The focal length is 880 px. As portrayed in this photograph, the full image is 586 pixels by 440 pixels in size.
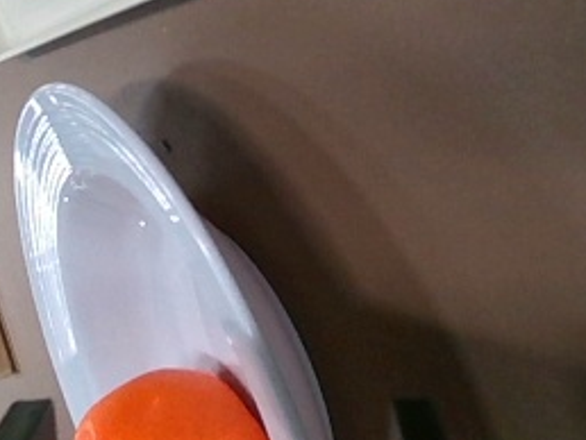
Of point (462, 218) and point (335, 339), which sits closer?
point (462, 218)

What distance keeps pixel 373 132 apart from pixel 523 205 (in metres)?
0.043

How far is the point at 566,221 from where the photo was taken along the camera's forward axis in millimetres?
155

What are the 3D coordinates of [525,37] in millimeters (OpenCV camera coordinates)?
(40, -31, 147)

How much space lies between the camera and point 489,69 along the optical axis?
157mm

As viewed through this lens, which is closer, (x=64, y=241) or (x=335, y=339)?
(x=335, y=339)

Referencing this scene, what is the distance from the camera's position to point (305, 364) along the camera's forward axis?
0.249 m

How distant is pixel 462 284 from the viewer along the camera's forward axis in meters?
0.186

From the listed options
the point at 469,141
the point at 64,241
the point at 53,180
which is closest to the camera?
the point at 469,141

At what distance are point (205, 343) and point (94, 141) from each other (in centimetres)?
9.0

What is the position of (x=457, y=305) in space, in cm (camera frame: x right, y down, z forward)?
(3.5, 1.7, 18.9)

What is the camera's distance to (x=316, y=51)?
0.660ft

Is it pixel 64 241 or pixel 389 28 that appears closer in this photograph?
pixel 389 28

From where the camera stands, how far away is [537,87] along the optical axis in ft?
0.489

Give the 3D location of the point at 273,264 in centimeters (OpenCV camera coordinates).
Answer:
(-0.6, 1.2, 25.6)

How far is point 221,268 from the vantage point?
197 mm

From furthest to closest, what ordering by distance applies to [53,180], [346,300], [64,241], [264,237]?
[64,241]
[53,180]
[264,237]
[346,300]

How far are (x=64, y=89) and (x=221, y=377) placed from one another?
0.112m

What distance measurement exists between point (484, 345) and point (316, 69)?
7.2 centimetres

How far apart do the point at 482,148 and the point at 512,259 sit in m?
0.022

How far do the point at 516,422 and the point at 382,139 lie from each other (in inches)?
2.54

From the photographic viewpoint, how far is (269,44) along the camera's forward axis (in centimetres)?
21.8

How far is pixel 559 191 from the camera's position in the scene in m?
0.153
